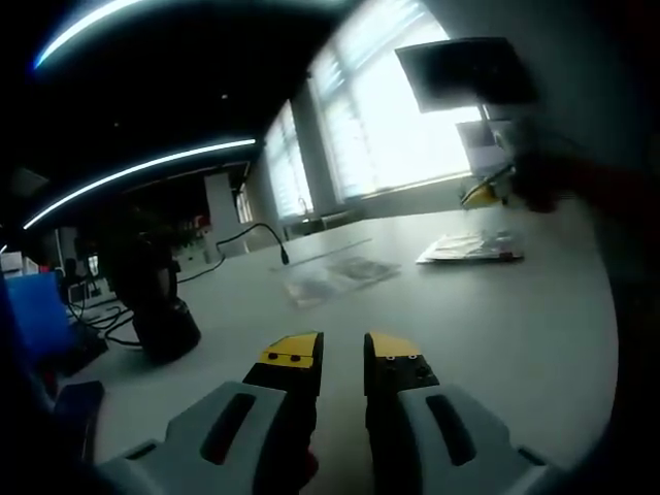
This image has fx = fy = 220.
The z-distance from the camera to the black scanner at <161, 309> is 0.17 m.
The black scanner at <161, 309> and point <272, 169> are 4.12 m apart.
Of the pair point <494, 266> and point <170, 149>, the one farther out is point <170, 149>.
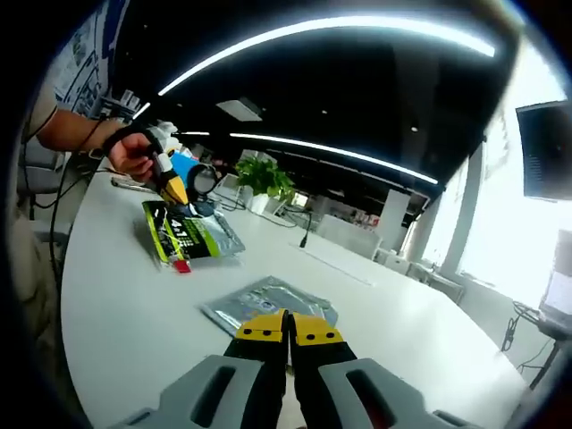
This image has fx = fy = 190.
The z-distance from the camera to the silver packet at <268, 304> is 0.20 m.
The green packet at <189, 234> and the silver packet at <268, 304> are 0.14 m apart.
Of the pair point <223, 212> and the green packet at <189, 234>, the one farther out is point <223, 212>.
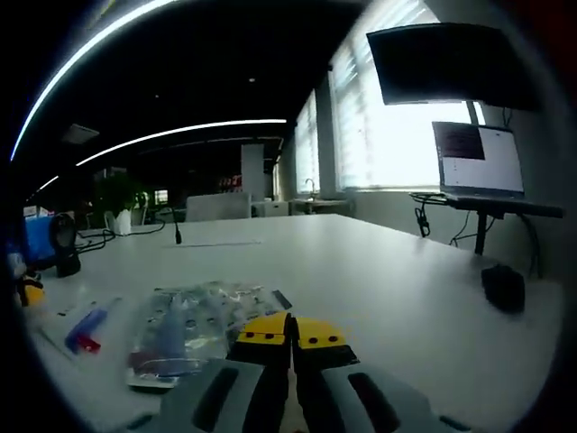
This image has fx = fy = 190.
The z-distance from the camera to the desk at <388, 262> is 0.30 m.
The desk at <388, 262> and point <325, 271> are 0.11 m apart.
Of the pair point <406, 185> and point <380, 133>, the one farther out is point <380, 133>.
